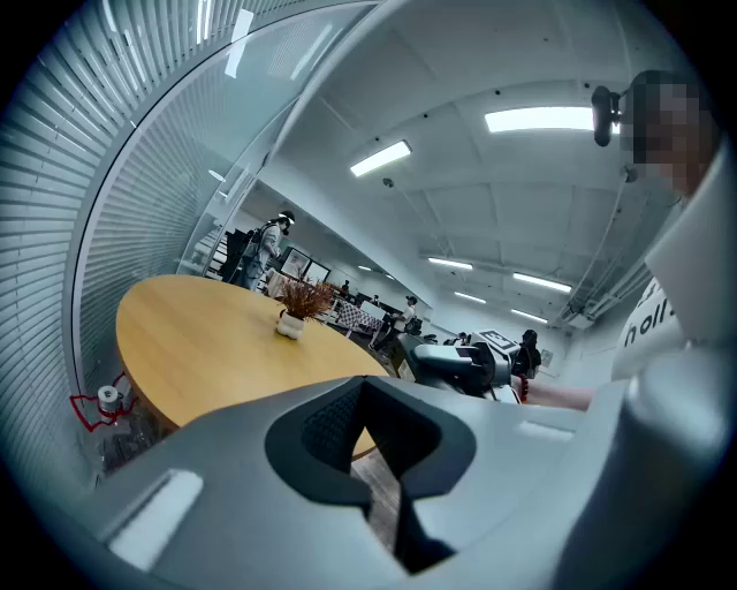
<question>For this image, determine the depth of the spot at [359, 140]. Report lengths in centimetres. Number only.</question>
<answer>262.1</answer>
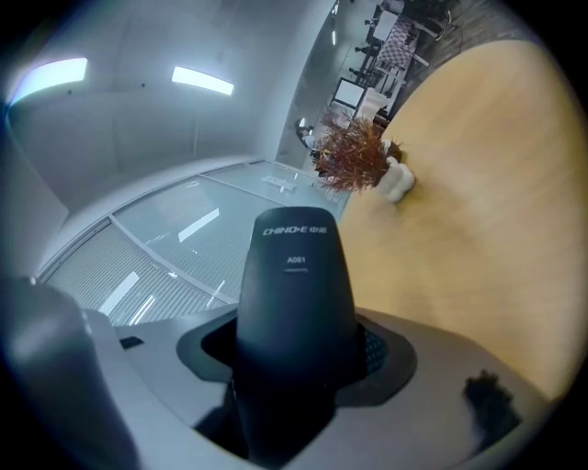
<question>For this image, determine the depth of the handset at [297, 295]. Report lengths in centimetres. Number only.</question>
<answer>8.2</answer>
